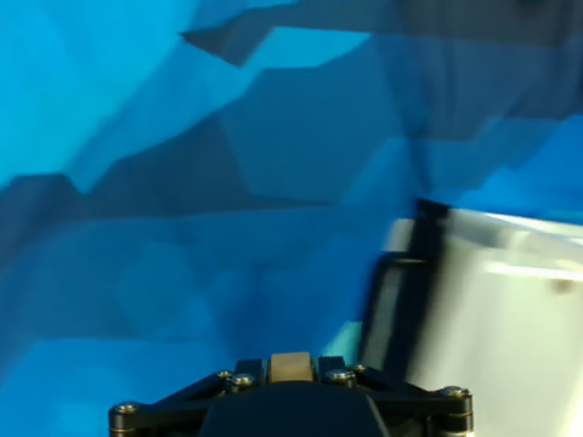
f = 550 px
deeper of the spot at pixel x=354, y=262 and the spot at pixel x=128, y=257	The spot at pixel x=354, y=262.
measured depth of the spot at pixel x=209, y=271	43 cm.
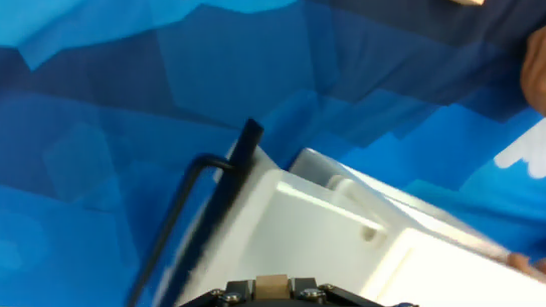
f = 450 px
measured depth of the spot at pixel x=45, y=186	42 cm.
